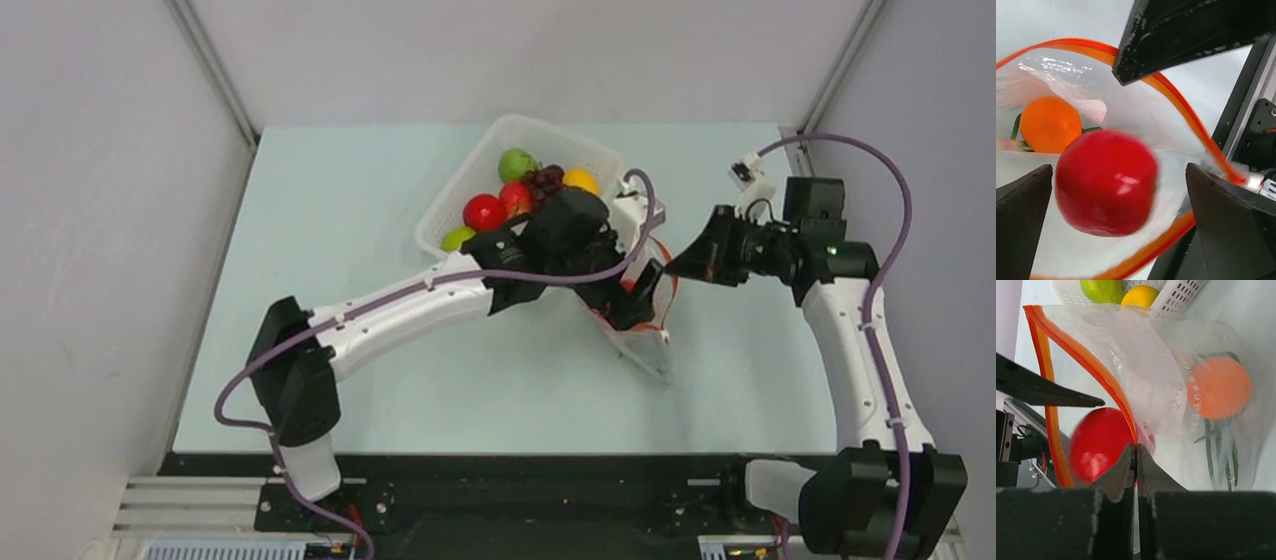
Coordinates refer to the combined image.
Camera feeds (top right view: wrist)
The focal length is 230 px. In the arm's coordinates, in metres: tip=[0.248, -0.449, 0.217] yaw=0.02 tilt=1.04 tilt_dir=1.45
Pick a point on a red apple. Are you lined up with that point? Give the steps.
Red apple: at (1106, 182)
Going straight down, the gripper lands at: (1118, 165)
Offset right in the image ≈ -0.011 m
Offset up in the image ≈ -0.010 m
Image right, in the arm's axes = (cos(yaw), sin(yaw)) = (cos(0.02), sin(0.02)) = (1.000, 0.020)
Image up, in the arm's axes = (-sin(yaw), cos(yaw)) = (-0.020, 1.000)
Move = offset right · image right + offset up · image up = -0.011 · (1.000, 0.020) + (-0.010) · (-0.020, 1.000) = (-0.011, -0.010) m
New position = tip + move = (0.248, -0.449) + (-0.011, -0.010) = (0.237, -0.459) m
Distance to move = √((-0.011)² + (-0.010)²) = 0.015 m
Lined up (within 0.02 m)? 0.015 < 0.02, so yes
